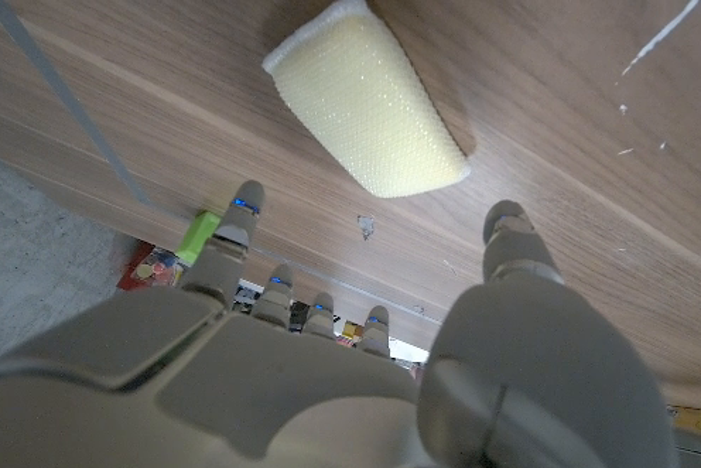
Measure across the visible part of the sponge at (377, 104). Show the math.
Actual size ≈ 6.4 cm
Endpoints: (322, 144), (418, 76)
Apparent size = √((418 - 322)² + (144 - 76)²) = 118 px
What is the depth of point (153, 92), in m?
0.221
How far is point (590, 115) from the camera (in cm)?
14.5
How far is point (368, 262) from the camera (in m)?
0.383
